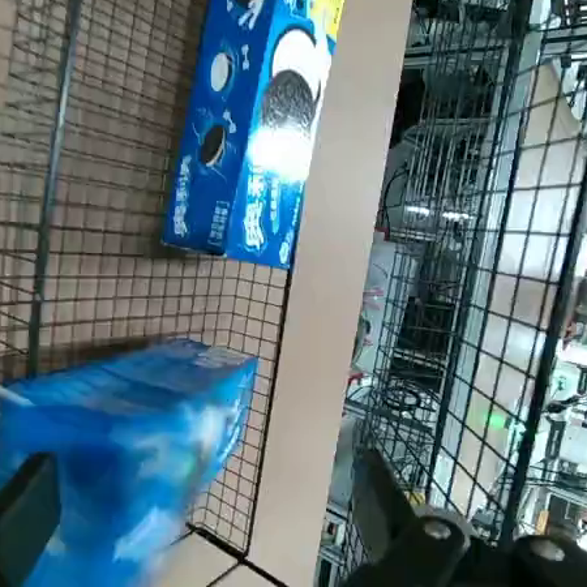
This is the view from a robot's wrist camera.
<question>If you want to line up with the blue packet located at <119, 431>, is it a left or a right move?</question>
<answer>Left.</answer>
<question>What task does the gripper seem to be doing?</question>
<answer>Moving blue snack packages into or out of a wire basket</answer>
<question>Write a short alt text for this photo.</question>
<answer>A gripper's view of blue snack packages in a black wire basket, with a cluttered room beyond.</answer>
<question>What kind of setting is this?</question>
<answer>A table with wire baskets in a cluttered workspace</answer>
